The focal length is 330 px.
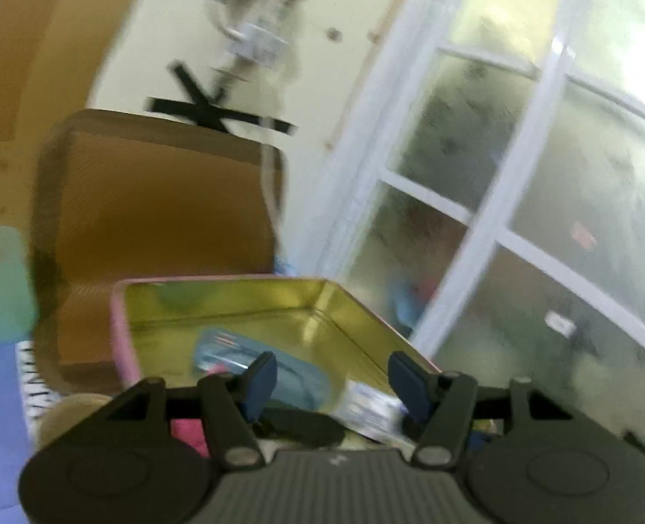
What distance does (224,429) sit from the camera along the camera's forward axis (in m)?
0.068

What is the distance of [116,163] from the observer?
304mm

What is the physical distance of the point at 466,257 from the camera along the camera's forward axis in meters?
0.416

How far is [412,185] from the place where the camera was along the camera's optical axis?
52.7 cm

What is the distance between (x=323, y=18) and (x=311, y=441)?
556 mm

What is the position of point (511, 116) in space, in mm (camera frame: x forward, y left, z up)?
(400, -284, 228)

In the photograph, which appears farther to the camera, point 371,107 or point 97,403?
point 371,107

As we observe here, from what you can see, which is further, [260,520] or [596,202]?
[596,202]

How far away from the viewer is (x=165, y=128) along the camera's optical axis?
338 mm

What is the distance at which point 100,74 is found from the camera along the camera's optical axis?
0.254 meters

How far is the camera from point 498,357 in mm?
398

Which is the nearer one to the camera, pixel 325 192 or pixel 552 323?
pixel 552 323

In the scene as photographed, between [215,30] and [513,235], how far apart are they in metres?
0.473

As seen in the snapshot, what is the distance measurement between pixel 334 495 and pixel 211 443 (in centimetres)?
3.3

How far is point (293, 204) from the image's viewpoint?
57.6 centimetres

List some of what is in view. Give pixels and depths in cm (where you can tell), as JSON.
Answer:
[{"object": "brown ribbed case", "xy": [155, 210], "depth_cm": 36.0}, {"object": "light blue soft pouch", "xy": [286, 372], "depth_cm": 31.1}, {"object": "open tin box", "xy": [330, 308], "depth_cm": 47.4}, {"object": "white printed packet", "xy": [369, 409], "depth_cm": 32.3}, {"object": "pale green cup", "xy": [4, 284]}]

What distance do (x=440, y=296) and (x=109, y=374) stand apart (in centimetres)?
42.3

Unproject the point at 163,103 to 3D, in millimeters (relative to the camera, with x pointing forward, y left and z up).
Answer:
(331, 196, 196)
